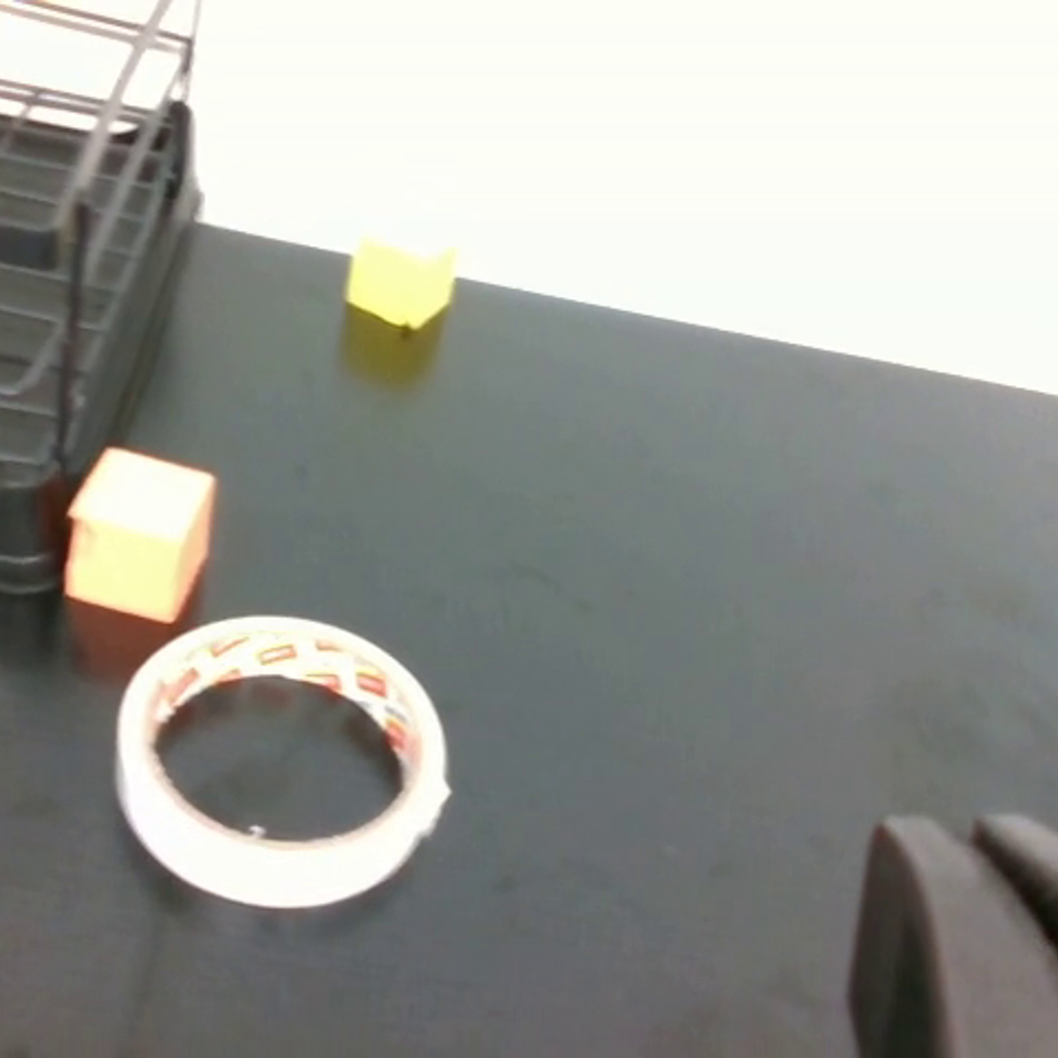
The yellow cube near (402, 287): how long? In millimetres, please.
Roughly 50 millimetres
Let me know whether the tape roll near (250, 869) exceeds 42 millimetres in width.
Yes
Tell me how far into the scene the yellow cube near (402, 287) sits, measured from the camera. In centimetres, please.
Roughly 60.8 centimetres
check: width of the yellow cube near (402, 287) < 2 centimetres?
No
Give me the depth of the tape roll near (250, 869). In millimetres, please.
Roughly 370 millimetres
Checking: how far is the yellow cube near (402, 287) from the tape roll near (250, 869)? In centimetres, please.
Roughly 32.0 centimetres
